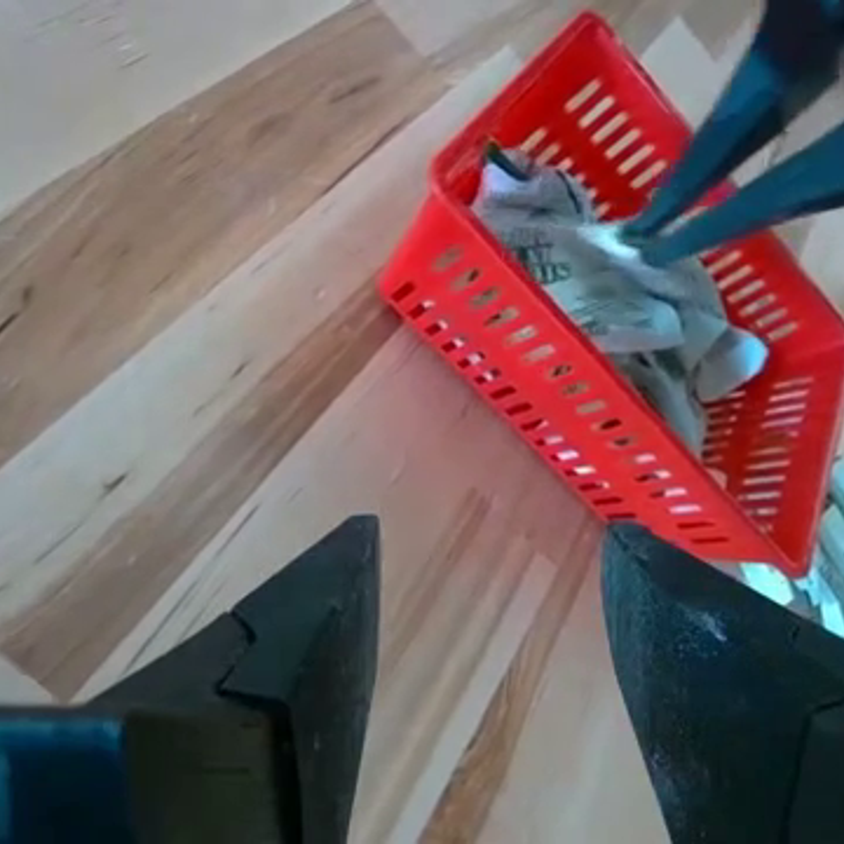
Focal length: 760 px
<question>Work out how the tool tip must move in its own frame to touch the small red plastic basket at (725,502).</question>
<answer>right by 6.9 cm, down by 3.3 cm and forward by 8.9 cm</answer>
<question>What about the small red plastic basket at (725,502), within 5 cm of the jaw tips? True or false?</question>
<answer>false</answer>
